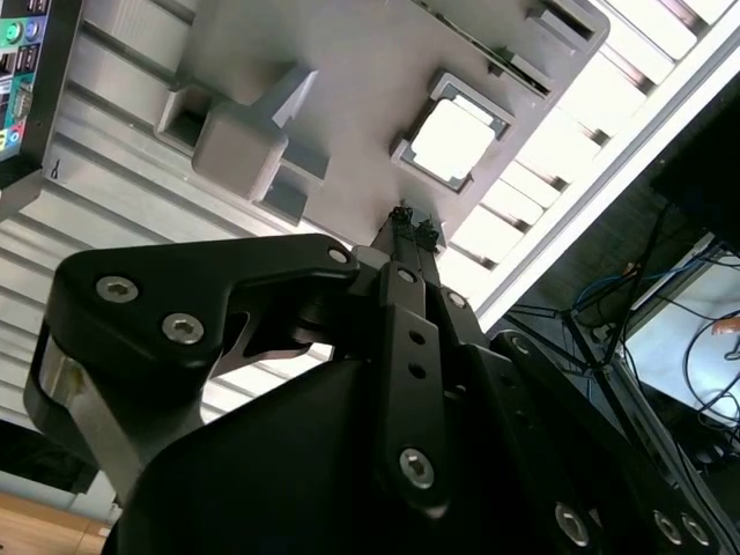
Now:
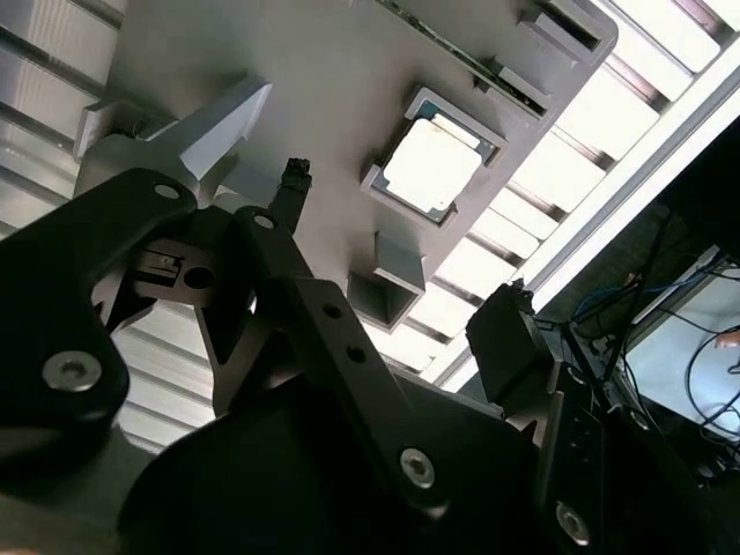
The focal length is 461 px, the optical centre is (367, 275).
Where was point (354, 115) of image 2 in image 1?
[386, 97]
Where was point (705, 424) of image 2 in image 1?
[703, 410]
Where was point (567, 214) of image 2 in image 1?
[567, 184]
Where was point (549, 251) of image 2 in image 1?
[551, 219]
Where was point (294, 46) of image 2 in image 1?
[337, 38]
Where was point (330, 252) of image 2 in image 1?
[361, 219]
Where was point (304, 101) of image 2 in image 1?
[344, 85]
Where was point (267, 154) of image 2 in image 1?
[311, 131]
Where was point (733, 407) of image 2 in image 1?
[730, 393]
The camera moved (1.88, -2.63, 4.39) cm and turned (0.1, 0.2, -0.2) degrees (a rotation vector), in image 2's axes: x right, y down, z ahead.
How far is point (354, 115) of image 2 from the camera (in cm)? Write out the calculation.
Match in image 1: (386, 97)
Lens distortion: small
Corrected for the turn = (386, 97) rotated by (-0.1, -0.2, 0.2) degrees = (385, 98)
Shift in x = 385 - 354 = 31 px
Pixels from centre = 385 - 367 = 18 px
Depth = (focal length * move right - pixels from centre * move ahead) / shift = (461 * 1.88 - 18 * 4.39) / 31 = (866.68 - 79.02) / 31 = 787.66 / 31 = 25.4 cm
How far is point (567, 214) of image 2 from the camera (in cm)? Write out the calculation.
Match in image 1: (567, 184)
Lens distortion: small
Corrected for the turn = (567, 184) rotated by (-0.1, -0.2, 0.2) degrees = (565, 186)
Shift in y = 186 - 214 = -28 px
Pixels from centre = 186 - 275 = -89 px
Depth = (focal length * move down - pixels from centre * move ahead) / shift = (461 * (-2.63) - (-89) * 4.39) / (-28) = (-1212.43 - (-390.71)) / (-28) = -821.72 / (-28) = 29.3 cm
